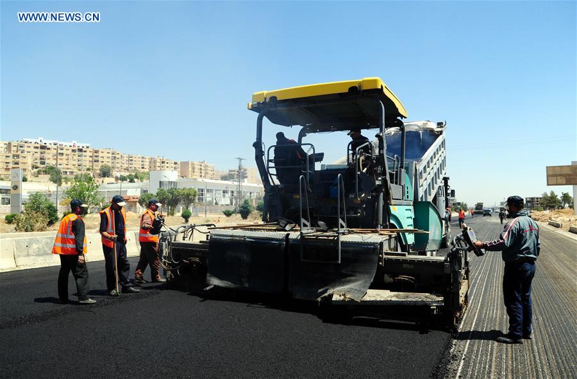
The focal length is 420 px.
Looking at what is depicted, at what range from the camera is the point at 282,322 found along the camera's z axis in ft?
14.2

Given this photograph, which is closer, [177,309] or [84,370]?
[84,370]

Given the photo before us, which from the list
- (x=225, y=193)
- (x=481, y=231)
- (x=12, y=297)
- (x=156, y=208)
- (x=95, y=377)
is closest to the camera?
(x=95, y=377)

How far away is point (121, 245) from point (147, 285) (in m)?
0.82

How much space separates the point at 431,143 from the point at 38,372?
756 centimetres

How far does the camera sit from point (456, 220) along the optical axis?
34.2 m

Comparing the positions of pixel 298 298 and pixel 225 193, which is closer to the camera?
pixel 298 298

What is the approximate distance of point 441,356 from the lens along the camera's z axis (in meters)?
3.43

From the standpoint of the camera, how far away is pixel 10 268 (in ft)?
26.3

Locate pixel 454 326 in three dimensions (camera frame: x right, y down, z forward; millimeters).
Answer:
(1617, 1327, 4105)

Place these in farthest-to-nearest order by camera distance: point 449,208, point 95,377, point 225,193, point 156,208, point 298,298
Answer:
point 225,193 > point 449,208 > point 156,208 > point 298,298 > point 95,377

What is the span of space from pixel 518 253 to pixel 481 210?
215ft

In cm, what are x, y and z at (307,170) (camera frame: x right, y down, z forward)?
(23, -22, 505)

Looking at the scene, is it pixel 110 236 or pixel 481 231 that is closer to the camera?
pixel 110 236

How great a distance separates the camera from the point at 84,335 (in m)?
3.93

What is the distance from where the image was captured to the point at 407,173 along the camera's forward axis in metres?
6.62

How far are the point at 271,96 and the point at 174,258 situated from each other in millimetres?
2568

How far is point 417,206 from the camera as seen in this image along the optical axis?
20.9ft

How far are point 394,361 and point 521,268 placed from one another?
5.03 ft

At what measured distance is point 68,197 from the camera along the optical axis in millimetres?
39031

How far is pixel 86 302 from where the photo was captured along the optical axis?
17.0 ft

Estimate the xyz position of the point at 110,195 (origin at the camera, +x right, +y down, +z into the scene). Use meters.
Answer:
(-33.23, 1.20, 78.88)

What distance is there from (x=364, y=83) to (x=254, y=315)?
2.92 m
